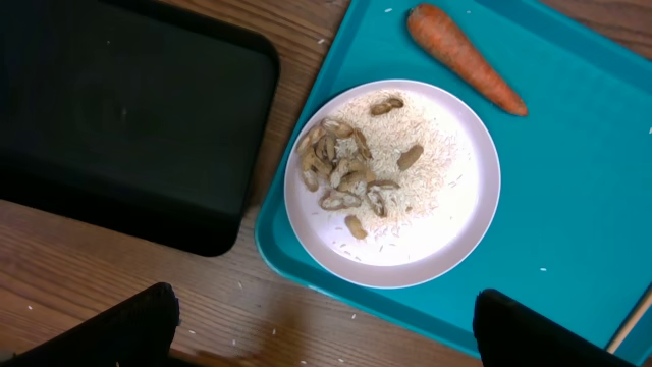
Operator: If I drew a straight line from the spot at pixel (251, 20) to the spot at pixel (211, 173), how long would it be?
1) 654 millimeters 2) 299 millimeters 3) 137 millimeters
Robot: 3
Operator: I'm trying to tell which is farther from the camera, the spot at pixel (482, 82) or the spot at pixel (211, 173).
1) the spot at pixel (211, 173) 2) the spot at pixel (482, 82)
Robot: 1
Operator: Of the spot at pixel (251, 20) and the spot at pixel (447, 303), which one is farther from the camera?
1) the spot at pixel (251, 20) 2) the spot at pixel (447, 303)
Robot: 2
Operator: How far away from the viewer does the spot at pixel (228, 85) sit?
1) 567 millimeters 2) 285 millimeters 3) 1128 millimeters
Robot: 2
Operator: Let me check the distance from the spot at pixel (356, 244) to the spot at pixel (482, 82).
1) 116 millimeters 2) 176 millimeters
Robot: 2
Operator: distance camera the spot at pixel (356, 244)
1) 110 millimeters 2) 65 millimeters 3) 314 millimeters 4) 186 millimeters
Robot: 3
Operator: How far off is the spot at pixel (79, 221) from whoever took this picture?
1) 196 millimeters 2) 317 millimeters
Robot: 2
